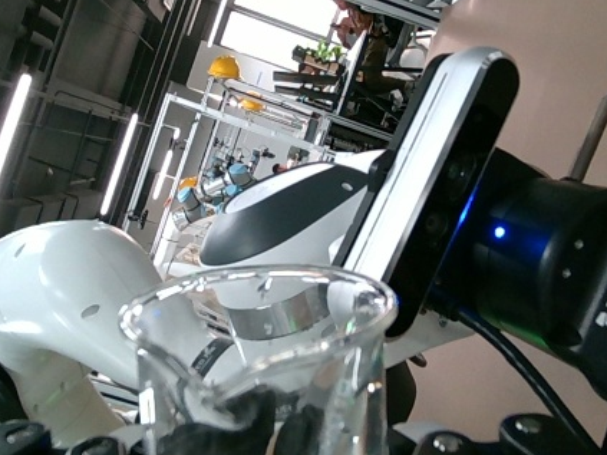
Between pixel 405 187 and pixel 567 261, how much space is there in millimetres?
58

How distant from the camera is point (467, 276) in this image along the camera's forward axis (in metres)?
0.208

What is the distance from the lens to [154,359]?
0.338 ft

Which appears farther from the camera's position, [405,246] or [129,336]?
[405,246]

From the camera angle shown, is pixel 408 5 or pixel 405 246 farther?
pixel 408 5

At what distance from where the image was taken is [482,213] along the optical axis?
20.1 cm

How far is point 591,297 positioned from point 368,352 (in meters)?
0.114

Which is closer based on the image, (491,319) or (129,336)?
(129,336)

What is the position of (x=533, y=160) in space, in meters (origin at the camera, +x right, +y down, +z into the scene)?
(0.268, -0.079, 0.633)

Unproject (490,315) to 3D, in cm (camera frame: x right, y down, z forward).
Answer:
(6.9, 3.2, 20.6)

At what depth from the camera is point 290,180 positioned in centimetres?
25.3

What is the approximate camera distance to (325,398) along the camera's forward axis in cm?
10.1

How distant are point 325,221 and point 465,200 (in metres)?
0.068

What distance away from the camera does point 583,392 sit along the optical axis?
1.410 feet

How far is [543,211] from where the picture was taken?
7.33 inches

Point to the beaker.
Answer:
(270,391)

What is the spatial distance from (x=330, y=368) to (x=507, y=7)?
93.3 centimetres

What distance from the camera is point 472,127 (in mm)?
172
